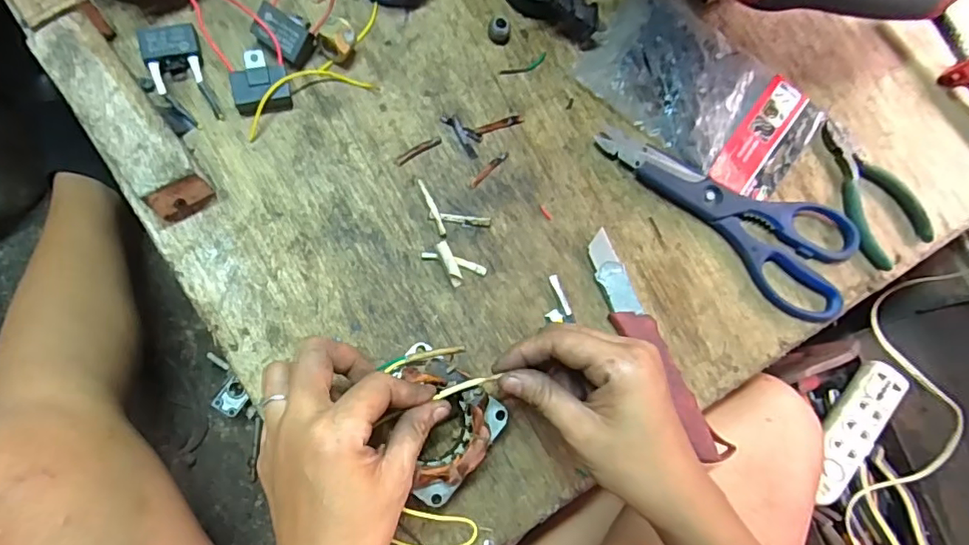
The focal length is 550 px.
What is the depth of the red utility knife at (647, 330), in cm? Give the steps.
Edges: (589, 242), (719, 462)
Real span across the line of sight: about 17.5 cm
Apparent span = sqrt((719 - 589)^2 + (462 - 242)^2) = 256 px
Distance from the camera = focal length * real span / apparent span = 550 * 17.5 / 256 = 37.6 cm
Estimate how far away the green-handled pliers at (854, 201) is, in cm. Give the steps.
Edges: (827, 120), (888, 271)
Real span across the line of sight: about 11.9 cm
Apparent span = sqrt((888 - 827)^2 + (271 - 120)^2) = 163 px
Distance from the camera = focal length * real span / apparent span = 550 * 11.9 / 163 = 40.2 cm
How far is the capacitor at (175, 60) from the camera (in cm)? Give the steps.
Edges: (188, 23), (219, 119)
Real span across the line of sight: about 6.7 cm
Apparent span = sqrt((219 - 188)^2 + (119 - 23)^2) = 101 px
Distance from the camera = focal length * real span / apparent span = 550 * 6.7 / 101 = 36.5 cm
